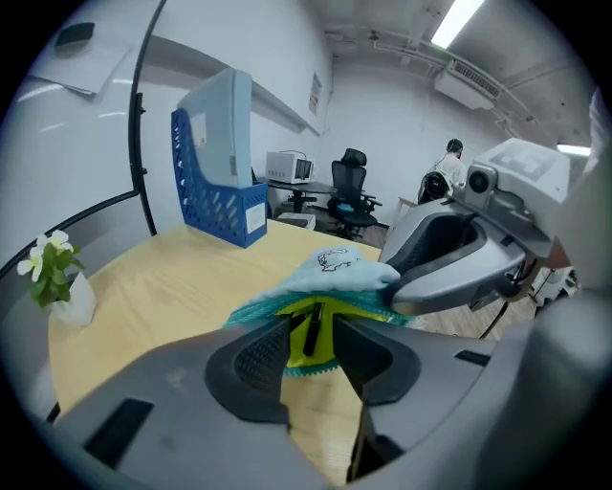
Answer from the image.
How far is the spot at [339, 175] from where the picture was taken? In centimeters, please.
166.8 cm
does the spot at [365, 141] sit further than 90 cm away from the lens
yep
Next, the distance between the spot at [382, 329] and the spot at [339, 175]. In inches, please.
74.0 in
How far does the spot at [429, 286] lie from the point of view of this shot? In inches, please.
2.4 in
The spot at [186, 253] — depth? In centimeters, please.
25.6 cm
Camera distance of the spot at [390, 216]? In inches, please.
99.7 in
